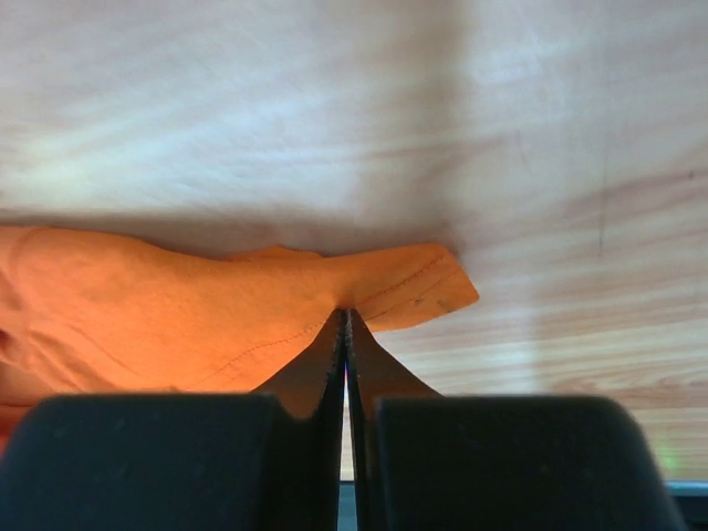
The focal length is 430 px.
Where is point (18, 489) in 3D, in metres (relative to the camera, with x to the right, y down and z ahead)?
(-0.023, 0.016, 0.030)

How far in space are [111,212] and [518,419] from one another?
163 mm

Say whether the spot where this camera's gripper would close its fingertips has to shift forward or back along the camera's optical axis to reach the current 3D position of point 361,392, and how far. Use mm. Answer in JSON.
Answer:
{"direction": "back", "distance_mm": 70}

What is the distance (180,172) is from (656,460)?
241mm

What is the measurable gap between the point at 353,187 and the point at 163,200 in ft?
0.224

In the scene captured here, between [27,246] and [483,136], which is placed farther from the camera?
[27,246]

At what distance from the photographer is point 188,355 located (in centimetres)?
18.4

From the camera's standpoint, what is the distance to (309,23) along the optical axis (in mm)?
111

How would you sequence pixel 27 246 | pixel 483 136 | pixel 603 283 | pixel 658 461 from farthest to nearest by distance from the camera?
pixel 658 461, pixel 27 246, pixel 603 283, pixel 483 136

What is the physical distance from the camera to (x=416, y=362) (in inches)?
7.11

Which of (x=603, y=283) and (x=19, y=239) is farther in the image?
(x=19, y=239)

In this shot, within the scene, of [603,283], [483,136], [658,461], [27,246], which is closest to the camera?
[483,136]

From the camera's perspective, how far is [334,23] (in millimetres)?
110

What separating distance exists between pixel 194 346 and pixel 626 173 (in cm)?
16.8

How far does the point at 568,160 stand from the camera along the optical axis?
0.123 m

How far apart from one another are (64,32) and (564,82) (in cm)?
14.0

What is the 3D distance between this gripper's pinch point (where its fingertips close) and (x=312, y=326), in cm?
1.9

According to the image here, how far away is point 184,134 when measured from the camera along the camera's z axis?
0.135m

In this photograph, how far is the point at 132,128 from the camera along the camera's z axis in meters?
0.136

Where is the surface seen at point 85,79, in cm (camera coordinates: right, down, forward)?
(-8.0, -5.6, 12.8)

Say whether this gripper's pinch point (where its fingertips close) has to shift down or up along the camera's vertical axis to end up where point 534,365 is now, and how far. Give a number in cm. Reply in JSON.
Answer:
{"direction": "down", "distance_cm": 2.1}

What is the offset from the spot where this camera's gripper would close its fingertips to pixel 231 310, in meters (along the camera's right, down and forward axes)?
(-0.044, -0.002, 0.015)

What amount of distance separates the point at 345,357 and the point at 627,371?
0.411ft

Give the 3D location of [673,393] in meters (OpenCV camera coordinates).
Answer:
(0.131, 0.052, 0.171)

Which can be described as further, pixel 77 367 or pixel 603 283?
pixel 77 367

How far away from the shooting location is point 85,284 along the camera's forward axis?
0.167m

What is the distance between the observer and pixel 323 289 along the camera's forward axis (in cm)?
15.2
